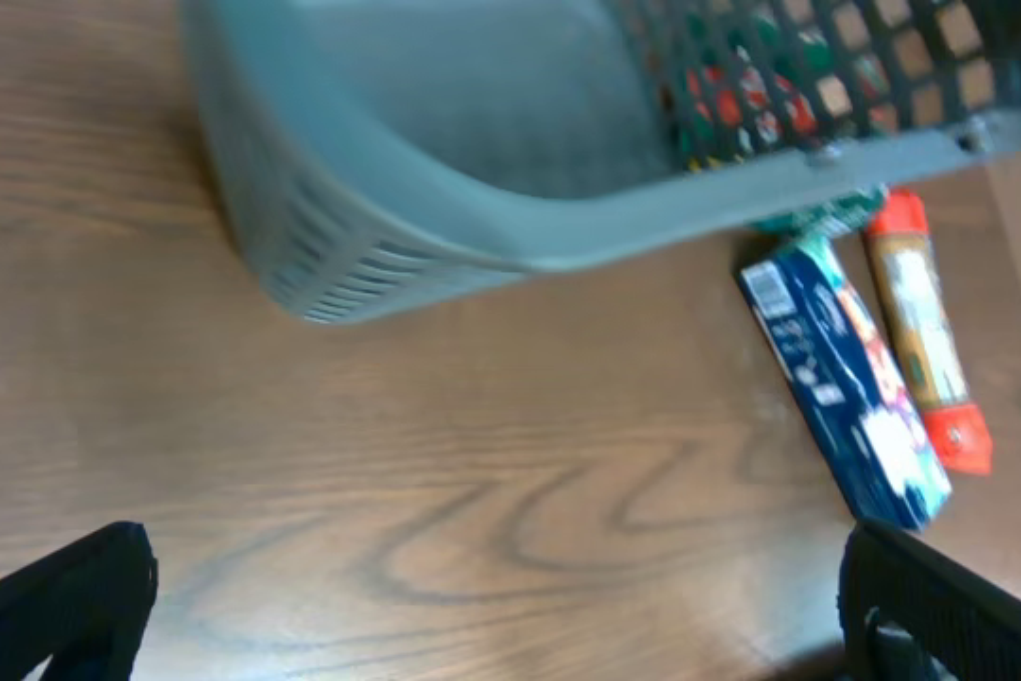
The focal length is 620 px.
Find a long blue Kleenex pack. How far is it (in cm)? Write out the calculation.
Position in the image: (815, 322)
Opposite edges: (779, 249), (918, 527)
Apparent size = sqrt((918 - 779)**2 + (527 - 249)**2) = 311 px
Physical size ~ 26.3 cm
Distance from the camera = focal length * physical size / apparent size = 620 * 26.3 / 311 = 52.4 cm
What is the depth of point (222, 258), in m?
0.38
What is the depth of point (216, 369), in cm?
36.5
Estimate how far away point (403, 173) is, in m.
0.13
